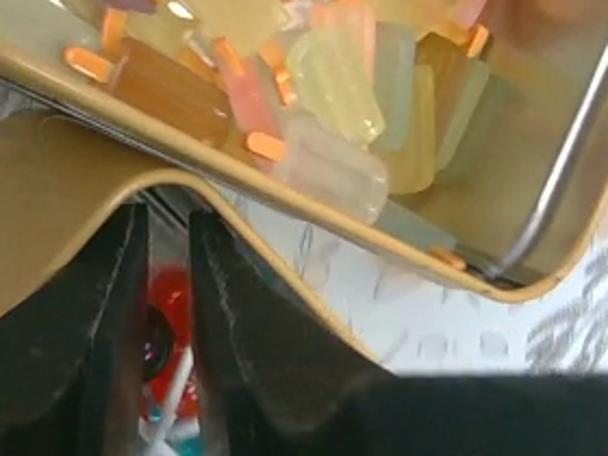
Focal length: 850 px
How far is pixel 135,315 from me, looking through this camera (inches)?
Answer: 4.8
camera to pixel 320,111 distance pls
I need it in inches.
Answer: 6.4
Distance between pixel 320,111 and pixel 437,233 please
I need it in inches.
Answer: 1.4
